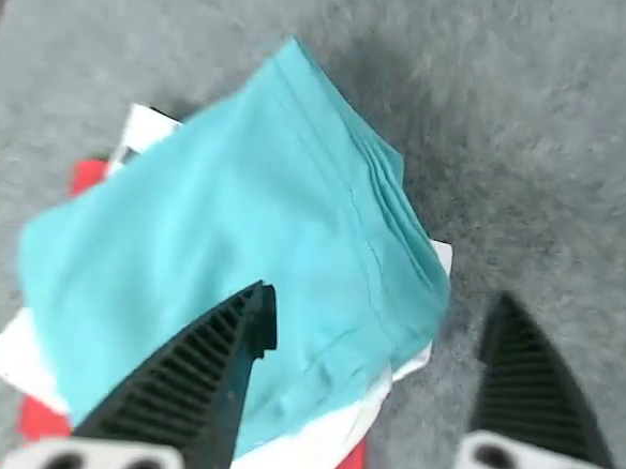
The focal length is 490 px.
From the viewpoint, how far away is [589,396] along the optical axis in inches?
7.36

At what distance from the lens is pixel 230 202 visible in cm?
19.0

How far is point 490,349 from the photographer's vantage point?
10.7cm

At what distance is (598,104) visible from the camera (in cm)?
19.2

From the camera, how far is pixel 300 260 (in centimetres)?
18.0

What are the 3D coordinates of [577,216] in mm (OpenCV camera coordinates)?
(102, -7, 191)

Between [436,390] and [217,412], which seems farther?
[436,390]

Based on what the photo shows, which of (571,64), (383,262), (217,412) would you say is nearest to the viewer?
(217,412)

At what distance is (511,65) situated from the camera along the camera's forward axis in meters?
0.203

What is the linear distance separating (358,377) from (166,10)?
20.8 cm

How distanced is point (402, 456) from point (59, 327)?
0.153m

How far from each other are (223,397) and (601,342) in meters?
0.156

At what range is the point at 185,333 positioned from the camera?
10.8cm

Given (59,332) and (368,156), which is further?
(59,332)

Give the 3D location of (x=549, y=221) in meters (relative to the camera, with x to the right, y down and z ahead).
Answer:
(0.093, -0.005, 0.194)

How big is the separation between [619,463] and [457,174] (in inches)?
4.96

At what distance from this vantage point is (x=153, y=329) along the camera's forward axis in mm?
192

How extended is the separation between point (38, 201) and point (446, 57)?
0.749 feet

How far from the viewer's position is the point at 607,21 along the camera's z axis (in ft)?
0.631

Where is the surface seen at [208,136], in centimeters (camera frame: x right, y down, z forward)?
(-4.3, -4.0, 19.8)

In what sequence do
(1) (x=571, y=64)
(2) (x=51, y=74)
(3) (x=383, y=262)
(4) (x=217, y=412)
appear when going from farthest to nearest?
(2) (x=51, y=74)
(1) (x=571, y=64)
(3) (x=383, y=262)
(4) (x=217, y=412)

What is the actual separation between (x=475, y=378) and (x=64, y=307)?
0.171 meters

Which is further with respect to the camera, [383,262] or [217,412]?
[383,262]
